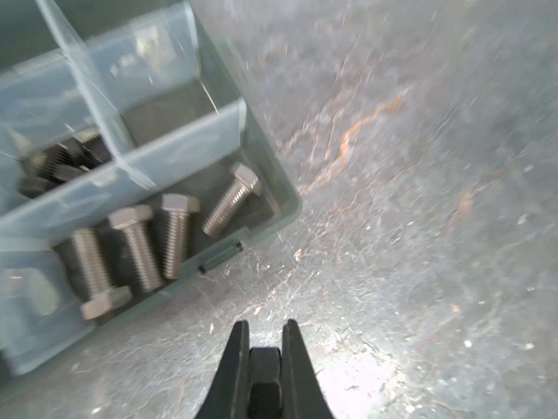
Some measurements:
Prompt: Given 30 centimeters, is the surface at (433, 243) nearer the camera than that?
Response: Yes.

Prompt: Camera distance of the surface at (331, 166)?
Response: 19.5 centimeters.

Prompt: Which is closer to where the photo was taken from, the surface at (162, 300) or the surface at (324, 35)?
Response: The surface at (162, 300).

Prompt: Tell me the distance between the surface at (331, 166) and the surface at (436, 256).
Response: 10.8 centimeters.

Prompt: What depth does the camera see the surface at (13, 19) at?
Response: 13.7 centimeters.

Prompt: which is nearer, the surface at (436, 256) or the surface at (199, 309)
Response: The surface at (199, 309).

